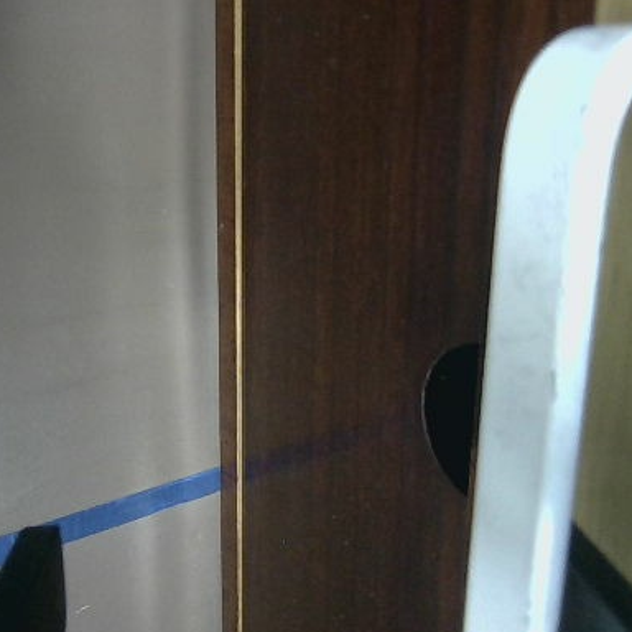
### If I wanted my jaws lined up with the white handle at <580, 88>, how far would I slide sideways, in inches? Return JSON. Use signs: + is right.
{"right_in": 1.3}

